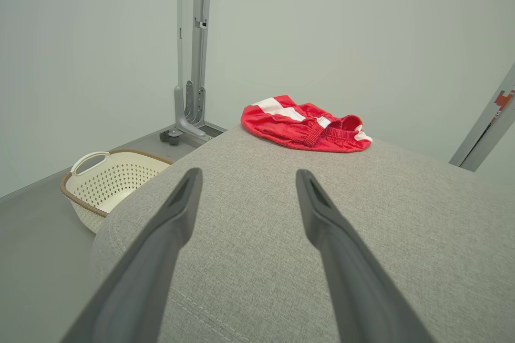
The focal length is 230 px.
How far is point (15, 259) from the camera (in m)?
0.50
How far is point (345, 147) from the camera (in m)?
0.42
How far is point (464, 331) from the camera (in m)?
0.19
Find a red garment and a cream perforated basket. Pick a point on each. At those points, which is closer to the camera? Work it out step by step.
Red garment: pixel (300, 126), depth ≈ 41.3 cm
Cream perforated basket: pixel (96, 187), depth ≈ 67.2 cm
Comparison: 41.3 < 67.2
Closer: red garment
